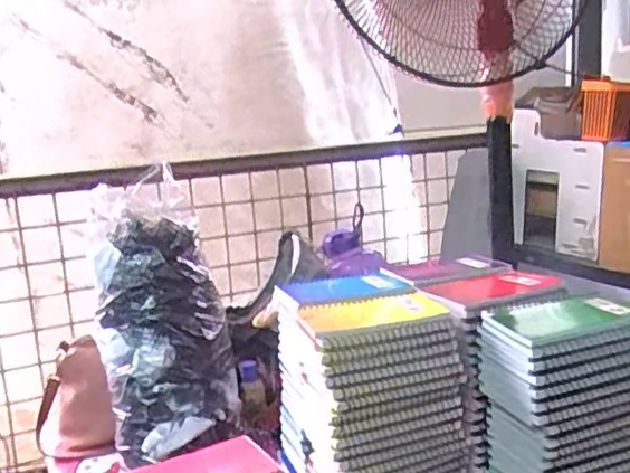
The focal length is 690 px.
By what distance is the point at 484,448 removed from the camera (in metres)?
0.669

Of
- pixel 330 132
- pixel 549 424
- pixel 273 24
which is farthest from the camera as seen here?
pixel 330 132

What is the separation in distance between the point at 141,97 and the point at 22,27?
12.14 inches

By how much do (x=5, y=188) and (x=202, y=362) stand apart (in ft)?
1.341

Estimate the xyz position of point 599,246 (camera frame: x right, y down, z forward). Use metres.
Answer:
(0.503, 0.018, 1.212)

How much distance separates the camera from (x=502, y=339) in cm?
58.9

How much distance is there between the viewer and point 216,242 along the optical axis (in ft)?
3.952

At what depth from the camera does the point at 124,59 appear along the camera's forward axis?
5.702 ft

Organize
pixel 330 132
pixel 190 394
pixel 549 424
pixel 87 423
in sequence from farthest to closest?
pixel 330 132, pixel 87 423, pixel 190 394, pixel 549 424

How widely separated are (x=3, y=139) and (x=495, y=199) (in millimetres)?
1104

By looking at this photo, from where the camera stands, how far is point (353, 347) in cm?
60.5

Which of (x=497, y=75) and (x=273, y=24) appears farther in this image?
(x=273, y=24)

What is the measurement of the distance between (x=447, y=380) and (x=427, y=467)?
9.0cm

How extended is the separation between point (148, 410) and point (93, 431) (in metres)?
0.186

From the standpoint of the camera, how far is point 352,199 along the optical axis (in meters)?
1.415

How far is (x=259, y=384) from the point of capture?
3.400 ft

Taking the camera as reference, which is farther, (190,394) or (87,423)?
(87,423)

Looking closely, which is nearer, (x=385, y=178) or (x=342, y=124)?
(x=385, y=178)

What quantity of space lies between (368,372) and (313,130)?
1.495 metres

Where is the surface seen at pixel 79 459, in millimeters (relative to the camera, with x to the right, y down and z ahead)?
(-332, 314, 972)

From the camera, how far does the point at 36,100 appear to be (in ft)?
5.363

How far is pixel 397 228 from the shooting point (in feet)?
4.646

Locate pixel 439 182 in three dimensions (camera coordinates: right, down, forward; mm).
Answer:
(256, -110, 1412)
